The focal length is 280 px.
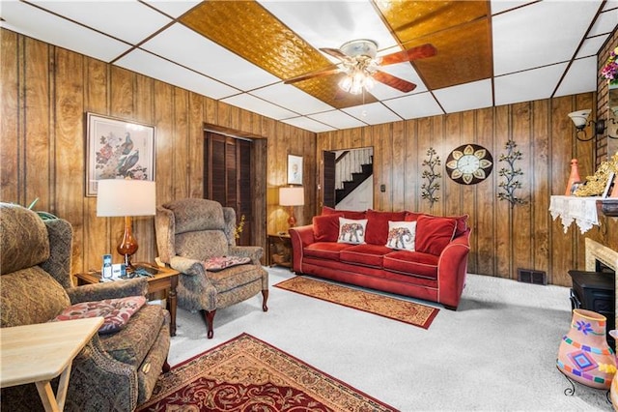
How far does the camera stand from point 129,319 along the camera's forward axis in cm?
162

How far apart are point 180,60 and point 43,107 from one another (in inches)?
48.3

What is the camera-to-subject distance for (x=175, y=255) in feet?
9.36

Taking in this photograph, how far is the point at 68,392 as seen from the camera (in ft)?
4.15

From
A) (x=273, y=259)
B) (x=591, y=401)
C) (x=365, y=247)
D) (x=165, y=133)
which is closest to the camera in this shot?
(x=591, y=401)

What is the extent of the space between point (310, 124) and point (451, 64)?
9.12ft

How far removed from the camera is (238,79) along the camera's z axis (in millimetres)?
3219

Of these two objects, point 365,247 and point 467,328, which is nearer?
point 467,328

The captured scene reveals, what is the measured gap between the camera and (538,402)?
1.65 metres

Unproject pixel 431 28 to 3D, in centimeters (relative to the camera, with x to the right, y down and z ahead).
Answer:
(97, -141, 223)

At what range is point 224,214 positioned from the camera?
3500mm

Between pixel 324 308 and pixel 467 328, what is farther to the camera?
pixel 324 308

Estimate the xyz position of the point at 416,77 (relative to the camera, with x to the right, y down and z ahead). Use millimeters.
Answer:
(1212, -1440, 3162)

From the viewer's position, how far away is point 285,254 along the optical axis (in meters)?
4.68

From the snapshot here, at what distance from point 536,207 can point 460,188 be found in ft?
3.30

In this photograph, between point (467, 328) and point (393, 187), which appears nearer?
point (467, 328)

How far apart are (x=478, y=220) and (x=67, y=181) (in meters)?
5.21

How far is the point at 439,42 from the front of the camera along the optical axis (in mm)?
2441

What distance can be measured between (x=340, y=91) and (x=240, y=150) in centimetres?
202

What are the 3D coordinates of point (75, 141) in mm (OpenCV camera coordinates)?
(-2190, -603, 2639)

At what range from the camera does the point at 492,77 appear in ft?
10.4

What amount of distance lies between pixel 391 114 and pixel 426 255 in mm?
2441

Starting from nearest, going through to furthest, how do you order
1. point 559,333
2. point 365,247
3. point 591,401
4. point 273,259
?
point 591,401
point 559,333
point 365,247
point 273,259
